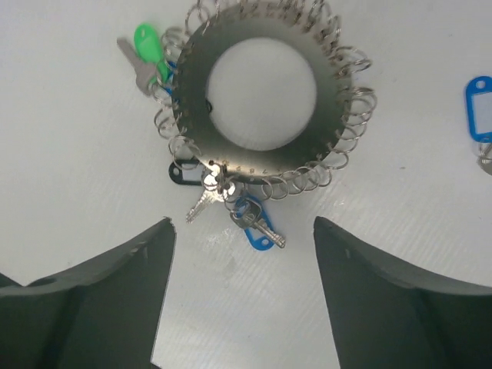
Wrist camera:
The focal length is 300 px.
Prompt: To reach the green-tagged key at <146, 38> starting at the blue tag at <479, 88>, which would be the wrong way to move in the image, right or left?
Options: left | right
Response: right

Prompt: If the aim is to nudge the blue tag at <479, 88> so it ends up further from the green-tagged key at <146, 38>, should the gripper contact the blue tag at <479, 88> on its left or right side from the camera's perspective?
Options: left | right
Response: left

